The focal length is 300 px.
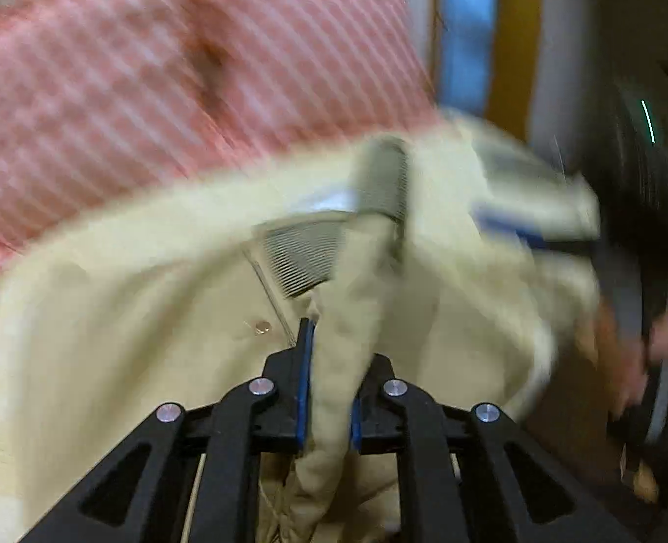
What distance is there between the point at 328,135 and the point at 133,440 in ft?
1.64

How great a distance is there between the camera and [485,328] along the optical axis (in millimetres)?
186

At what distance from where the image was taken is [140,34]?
0.895 ft

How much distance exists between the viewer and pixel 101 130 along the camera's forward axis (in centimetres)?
29.4

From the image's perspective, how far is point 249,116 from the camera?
0.42 meters

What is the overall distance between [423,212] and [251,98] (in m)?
0.33

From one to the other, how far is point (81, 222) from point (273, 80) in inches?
14.30

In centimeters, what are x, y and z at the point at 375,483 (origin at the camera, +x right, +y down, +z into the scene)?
(1.9, 9.5, 11.0)

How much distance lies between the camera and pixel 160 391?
146 mm

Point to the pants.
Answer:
[132,327]

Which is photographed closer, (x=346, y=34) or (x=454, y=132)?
(x=346, y=34)

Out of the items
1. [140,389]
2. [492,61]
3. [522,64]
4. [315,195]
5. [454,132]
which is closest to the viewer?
[140,389]

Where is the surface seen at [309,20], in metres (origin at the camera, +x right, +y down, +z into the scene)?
(-0.038, -0.402, 0.361)

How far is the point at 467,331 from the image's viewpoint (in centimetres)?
18.7

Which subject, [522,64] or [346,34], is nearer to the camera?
[346,34]

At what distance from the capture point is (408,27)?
45.2 centimetres

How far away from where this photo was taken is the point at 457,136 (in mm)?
522

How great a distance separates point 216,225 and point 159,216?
0.09 meters
